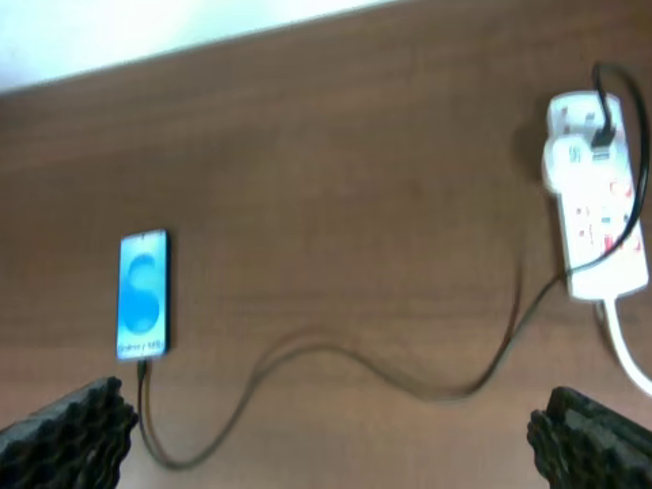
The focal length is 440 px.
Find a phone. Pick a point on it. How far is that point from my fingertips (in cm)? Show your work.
Where the fingertips would meet: at (336, 404), depth ≈ 9.5 cm
Phone: at (143, 283), depth ≈ 56.0 cm
Forward = object depth - fingertip depth = 56.0 - 9.5 = 46.5 cm
Right of the fingertips ≈ -24.7 cm
Down from the fingertips ≈ 1.6 cm
Distance = sqrt(forward^2 + right^2 + down^2) = sqrt(46.5^2 + (-24.7)^2 + 1.6^2) = 52.7 cm
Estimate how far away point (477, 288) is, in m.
0.457
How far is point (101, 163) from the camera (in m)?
0.644
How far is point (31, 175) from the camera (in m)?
0.677
